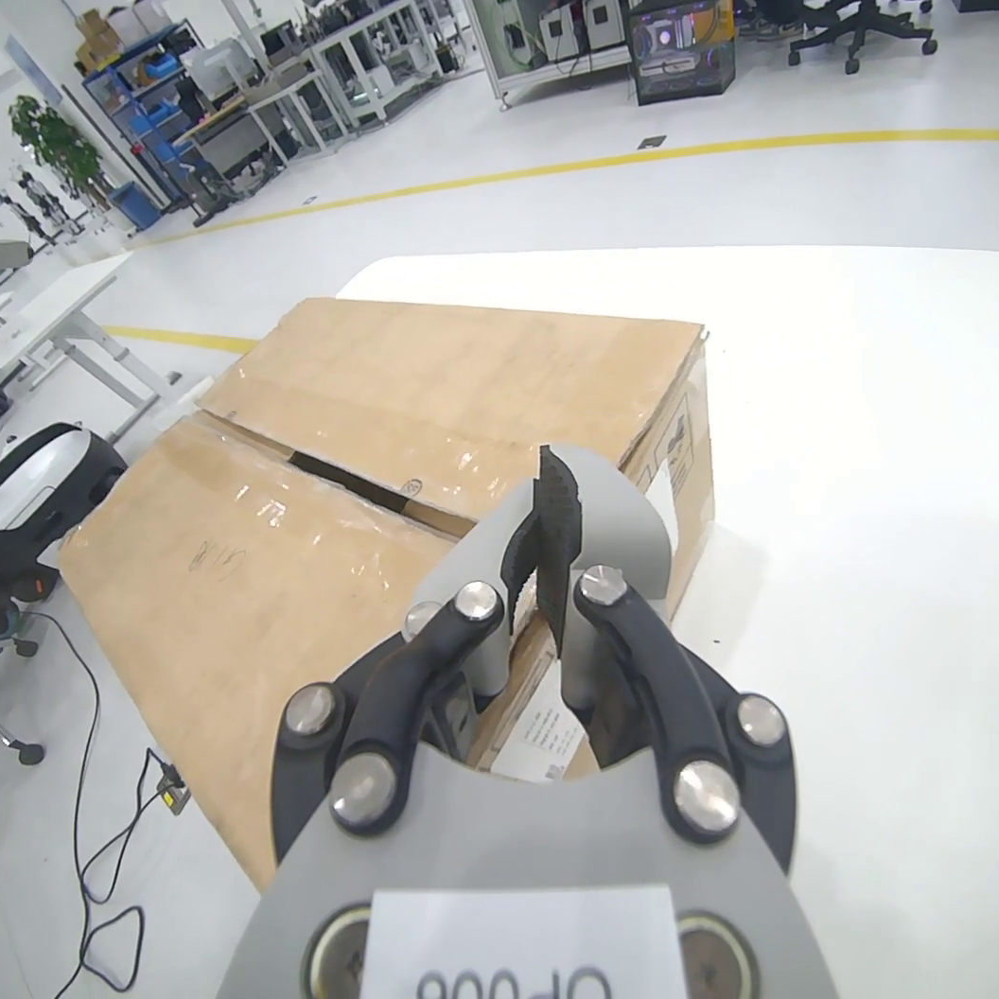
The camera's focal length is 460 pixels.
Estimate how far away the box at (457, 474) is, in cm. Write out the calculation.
Actual size ≈ 27.4 cm
Endpoints: (133, 696), (681, 322)
Size in pixels = √((681 − 133)² + (696 − 322)²) = 663 px
Distance from the camera = focal length × actual size ÷ size in pixels = 460 × 27.4 ÷ 663 = 19.0 cm
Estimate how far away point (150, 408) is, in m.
2.16
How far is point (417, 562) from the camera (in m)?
0.17
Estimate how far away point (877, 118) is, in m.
1.66
